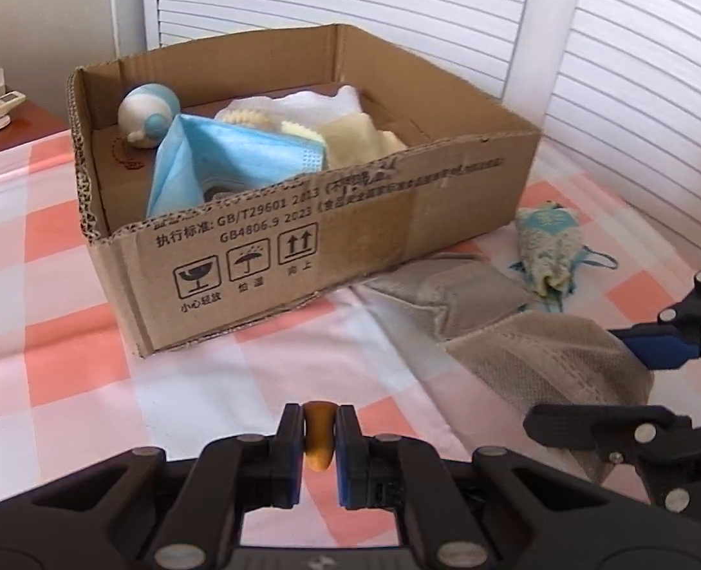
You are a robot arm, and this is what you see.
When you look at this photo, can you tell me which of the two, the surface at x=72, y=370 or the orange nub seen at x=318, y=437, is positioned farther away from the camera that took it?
The surface at x=72, y=370.
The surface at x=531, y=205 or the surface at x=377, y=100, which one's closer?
The surface at x=531, y=205.
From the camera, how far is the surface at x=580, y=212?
Roughly 33.8 centimetres.
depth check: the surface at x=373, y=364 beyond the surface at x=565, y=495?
Yes.
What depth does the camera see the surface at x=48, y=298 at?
Roughly 23.0 centimetres.
